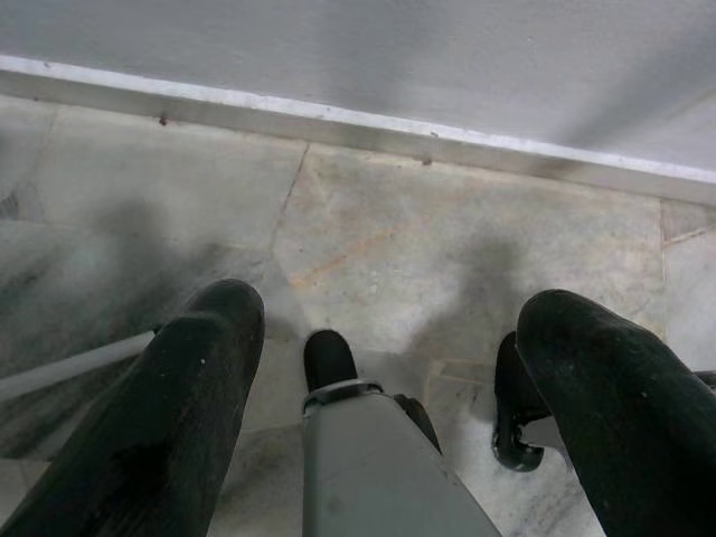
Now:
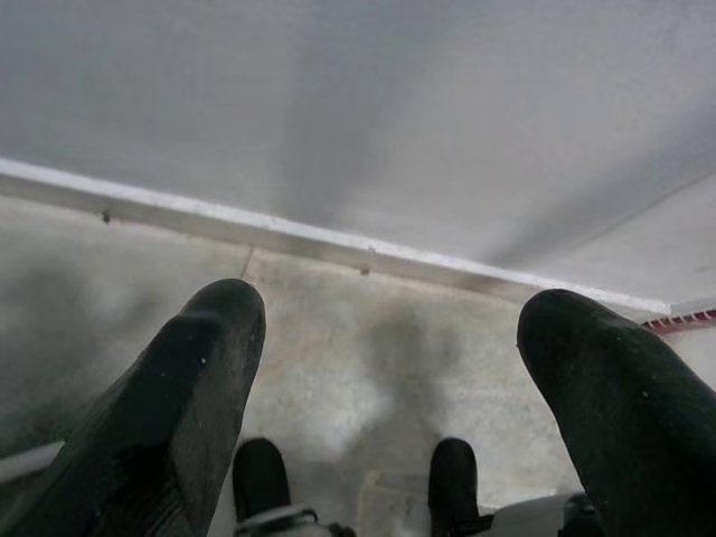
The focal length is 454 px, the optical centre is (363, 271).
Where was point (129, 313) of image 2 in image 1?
[195, 215]
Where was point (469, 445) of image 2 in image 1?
hidden
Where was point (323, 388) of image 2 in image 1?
[387, 283]
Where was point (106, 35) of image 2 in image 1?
out of view
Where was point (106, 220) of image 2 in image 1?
[163, 123]
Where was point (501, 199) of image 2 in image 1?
[584, 59]
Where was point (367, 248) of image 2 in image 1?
[429, 134]
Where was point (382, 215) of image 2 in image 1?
[443, 92]
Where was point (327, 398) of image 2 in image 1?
[391, 292]
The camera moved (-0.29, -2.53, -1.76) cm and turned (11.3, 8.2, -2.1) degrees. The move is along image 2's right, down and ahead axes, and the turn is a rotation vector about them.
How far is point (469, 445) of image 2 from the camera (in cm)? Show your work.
In image 1: hidden, so can't triangulate
Estimated depth ≈ 68.4 cm
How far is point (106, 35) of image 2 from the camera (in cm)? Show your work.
In image 1: out of view, so can't triangulate
Estimated depth ≈ 33.3 cm
